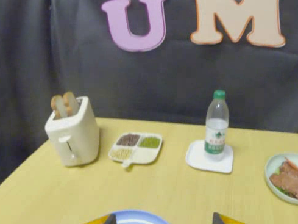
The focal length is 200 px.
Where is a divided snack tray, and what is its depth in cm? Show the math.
Location: (135, 148)
Edges: (110, 149), (160, 149)
Apparent size = 160 − 110 = 50 px
Actual size ≈ 16.2 cm
Depth = focal length × actual size ÷ apparent size = 200 × 16.2 ÷ 50 = 64.8 cm
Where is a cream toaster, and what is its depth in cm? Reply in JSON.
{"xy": [74, 135], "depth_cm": 52.0}
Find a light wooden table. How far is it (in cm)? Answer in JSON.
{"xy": [173, 193], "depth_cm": 48.8}
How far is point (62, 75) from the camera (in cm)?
84.7
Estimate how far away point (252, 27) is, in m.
0.529
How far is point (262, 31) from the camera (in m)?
0.525
